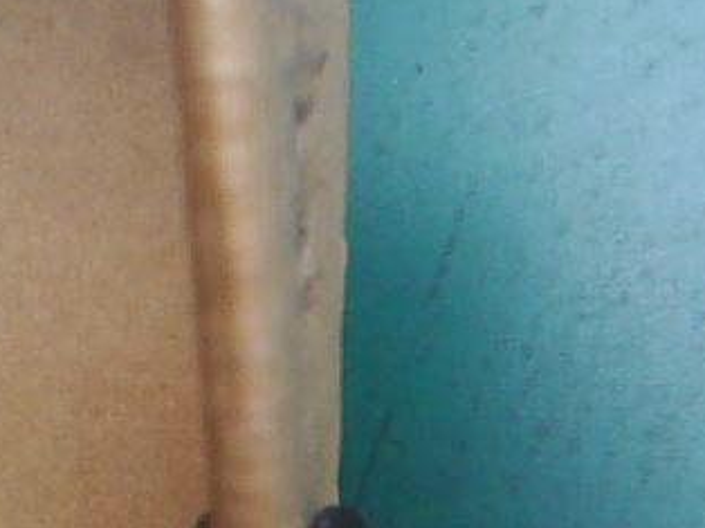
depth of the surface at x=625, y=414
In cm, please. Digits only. 26.4
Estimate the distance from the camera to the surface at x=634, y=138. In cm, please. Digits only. 27.3
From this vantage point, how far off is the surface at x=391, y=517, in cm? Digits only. 27.2
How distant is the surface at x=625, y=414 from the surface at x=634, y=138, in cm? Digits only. 6.6
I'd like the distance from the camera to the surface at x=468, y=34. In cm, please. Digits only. 28.6
